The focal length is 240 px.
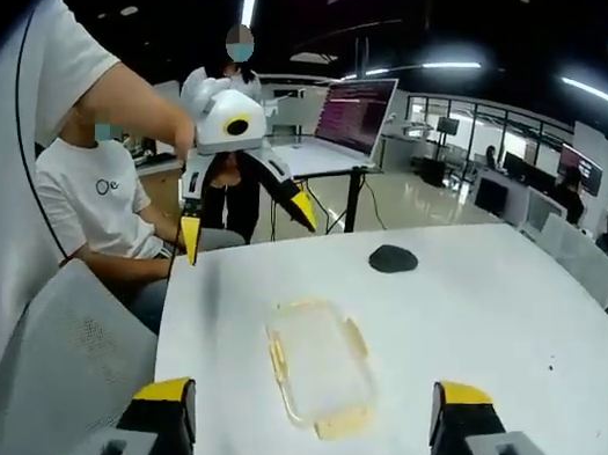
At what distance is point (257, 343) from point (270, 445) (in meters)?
0.139

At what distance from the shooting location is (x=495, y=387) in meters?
0.202

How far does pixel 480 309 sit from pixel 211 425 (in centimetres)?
46.3

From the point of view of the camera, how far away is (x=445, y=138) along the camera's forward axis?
4059mm

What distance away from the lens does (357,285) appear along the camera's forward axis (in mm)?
405

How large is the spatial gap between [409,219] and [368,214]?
0.476 metres

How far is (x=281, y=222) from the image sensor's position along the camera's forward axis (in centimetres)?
230.0

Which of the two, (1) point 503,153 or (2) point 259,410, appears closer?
(2) point 259,410

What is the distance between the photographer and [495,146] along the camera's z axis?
3433mm

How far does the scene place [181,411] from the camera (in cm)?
6.2

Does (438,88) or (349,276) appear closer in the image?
(349,276)

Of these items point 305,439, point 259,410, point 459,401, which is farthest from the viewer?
point 259,410

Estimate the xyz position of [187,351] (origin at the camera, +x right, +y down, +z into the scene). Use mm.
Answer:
(-158, 158, 265)

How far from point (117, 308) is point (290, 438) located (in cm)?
26.7

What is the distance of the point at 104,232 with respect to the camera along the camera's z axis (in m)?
0.510

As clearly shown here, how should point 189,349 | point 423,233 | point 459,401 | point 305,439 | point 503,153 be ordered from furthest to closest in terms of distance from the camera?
point 503,153 → point 423,233 → point 189,349 → point 305,439 → point 459,401

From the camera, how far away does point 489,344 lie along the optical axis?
0.891ft

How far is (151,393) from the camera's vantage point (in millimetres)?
68

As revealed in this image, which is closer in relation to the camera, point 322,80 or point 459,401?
point 459,401

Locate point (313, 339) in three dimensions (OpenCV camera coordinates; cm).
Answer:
(1.2, 14.8, 29.7)

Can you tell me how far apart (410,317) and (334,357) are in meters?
0.146

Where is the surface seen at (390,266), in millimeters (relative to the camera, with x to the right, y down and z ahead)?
(167, 73, 444)

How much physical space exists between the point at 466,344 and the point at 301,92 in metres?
5.227
